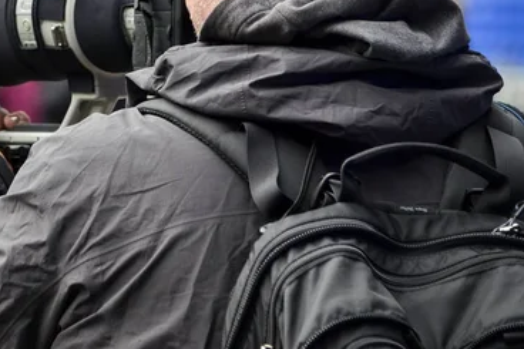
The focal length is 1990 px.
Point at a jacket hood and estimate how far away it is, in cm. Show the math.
Pixel: (331, 60)
Endpoints: (131, 74), (496, 71)
Size in the image = √((496 - 131)² + (74 - 71)²) = 365 px
Real size ≈ 27.1 cm
Distance = focal length · real size / size in the image = 1990 · 27.1 / 365 = 147.8 cm
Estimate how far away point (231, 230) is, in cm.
148.3
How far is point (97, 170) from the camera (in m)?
1.505
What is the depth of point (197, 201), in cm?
148.7
